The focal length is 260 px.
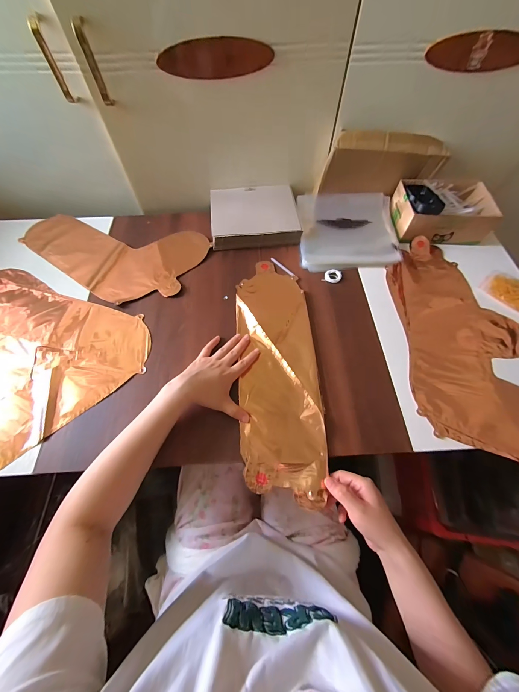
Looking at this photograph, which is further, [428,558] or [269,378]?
[428,558]

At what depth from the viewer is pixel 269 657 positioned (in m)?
0.218

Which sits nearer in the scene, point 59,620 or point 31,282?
point 59,620

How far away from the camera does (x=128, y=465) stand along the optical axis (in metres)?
0.335

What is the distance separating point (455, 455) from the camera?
61.1 cm

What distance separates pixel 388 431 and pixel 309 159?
0.813 metres

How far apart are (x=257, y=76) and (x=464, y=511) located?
1.166 metres

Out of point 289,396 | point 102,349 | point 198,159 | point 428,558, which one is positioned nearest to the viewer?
point 289,396

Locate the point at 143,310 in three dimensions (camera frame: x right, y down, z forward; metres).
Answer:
(-0.227, -0.069, 0.512)

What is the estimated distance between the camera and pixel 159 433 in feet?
1.187

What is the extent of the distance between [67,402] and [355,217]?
68.4cm

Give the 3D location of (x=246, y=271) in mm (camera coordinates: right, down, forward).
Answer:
(-28, -159, 556)

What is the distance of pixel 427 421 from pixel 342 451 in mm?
143

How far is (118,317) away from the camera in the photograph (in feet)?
1.651

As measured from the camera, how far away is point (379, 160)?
0.546 metres

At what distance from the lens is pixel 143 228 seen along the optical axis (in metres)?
0.623

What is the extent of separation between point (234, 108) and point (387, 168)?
0.456m

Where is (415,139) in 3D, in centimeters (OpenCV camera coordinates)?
(31.3, -41.4, 52.5)

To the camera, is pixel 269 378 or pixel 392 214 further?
pixel 392 214

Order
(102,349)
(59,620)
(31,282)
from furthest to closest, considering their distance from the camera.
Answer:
1. (31,282)
2. (102,349)
3. (59,620)

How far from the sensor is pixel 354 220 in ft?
1.984

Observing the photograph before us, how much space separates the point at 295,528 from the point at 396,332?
0.400 metres

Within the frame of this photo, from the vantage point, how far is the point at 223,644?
224mm
